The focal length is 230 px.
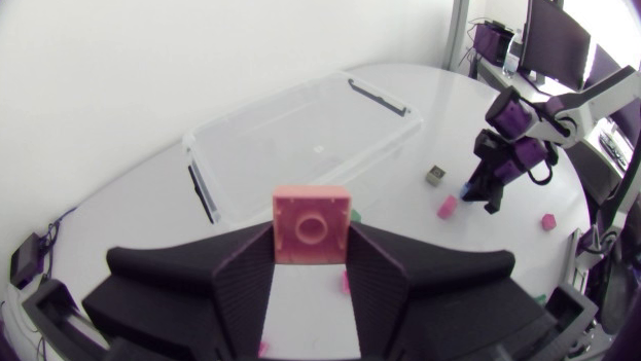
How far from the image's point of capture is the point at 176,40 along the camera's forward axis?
1.234 feet

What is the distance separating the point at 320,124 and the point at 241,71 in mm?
300

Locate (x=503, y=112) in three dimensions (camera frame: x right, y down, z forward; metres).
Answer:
(0.272, -0.093, 0.255)

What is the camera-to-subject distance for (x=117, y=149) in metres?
0.422

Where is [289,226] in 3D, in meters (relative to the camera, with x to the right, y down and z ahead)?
(-0.013, 0.019, 0.094)

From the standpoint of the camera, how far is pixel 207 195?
21.4 centimetres

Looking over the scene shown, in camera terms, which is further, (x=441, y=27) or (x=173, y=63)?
(x=441, y=27)

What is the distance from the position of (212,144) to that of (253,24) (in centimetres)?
37.2

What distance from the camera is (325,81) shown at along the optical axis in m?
0.371

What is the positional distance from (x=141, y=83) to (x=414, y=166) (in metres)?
0.637

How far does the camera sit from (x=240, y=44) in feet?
1.603

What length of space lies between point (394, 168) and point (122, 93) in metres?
0.629

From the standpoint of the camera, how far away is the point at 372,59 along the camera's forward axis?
2.726 feet

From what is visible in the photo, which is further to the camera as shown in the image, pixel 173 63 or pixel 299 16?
pixel 299 16

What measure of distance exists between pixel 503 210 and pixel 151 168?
2.682 ft

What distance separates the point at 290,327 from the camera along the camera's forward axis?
276mm

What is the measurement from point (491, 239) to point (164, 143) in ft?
2.561

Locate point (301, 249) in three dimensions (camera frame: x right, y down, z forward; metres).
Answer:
(-0.008, 0.029, 0.096)

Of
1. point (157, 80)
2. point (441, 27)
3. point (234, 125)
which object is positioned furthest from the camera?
point (441, 27)

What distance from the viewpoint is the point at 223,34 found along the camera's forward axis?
443 mm

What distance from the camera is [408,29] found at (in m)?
0.848

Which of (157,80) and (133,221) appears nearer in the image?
(133,221)

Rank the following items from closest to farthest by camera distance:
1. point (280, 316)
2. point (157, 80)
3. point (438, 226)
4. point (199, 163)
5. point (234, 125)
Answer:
point (199, 163)
point (280, 316)
point (234, 125)
point (438, 226)
point (157, 80)
